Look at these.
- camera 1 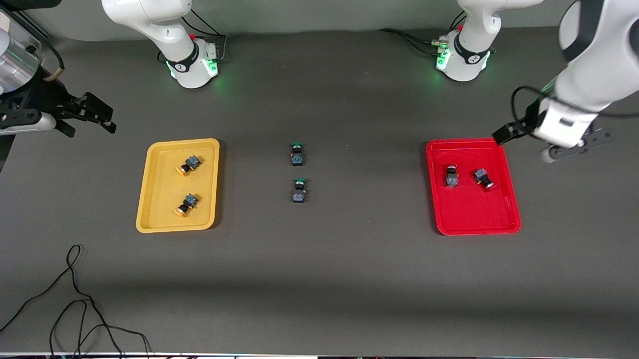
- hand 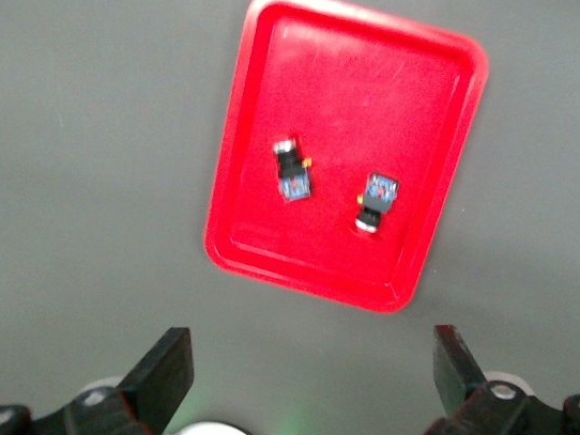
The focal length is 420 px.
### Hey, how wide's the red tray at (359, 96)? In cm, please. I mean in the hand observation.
It measures about 26.3 cm.

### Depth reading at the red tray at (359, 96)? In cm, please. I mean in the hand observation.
About 47.8 cm.

